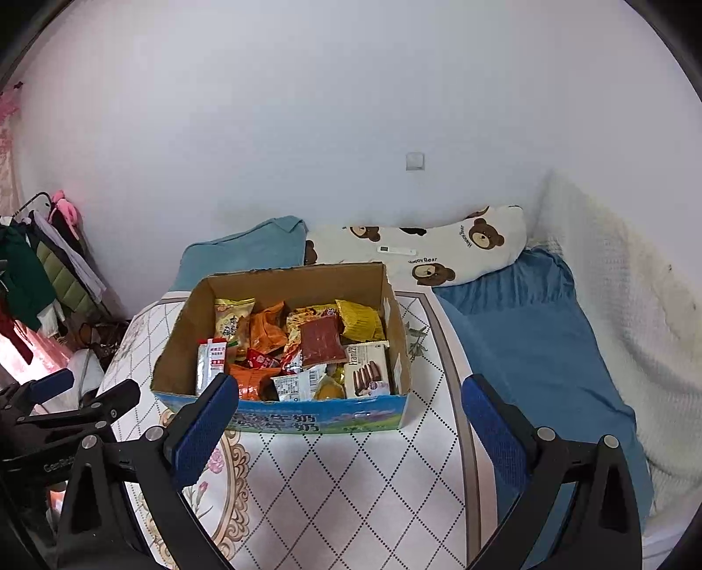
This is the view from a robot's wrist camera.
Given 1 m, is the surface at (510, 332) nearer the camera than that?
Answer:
yes
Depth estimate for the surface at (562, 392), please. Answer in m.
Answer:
0.599 m
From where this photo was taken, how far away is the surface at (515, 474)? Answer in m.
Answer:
0.060 m
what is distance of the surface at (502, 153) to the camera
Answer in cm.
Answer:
92.1 cm
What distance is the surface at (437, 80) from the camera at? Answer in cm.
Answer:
75.4 cm
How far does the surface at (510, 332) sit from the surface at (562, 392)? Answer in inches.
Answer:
11.1 in
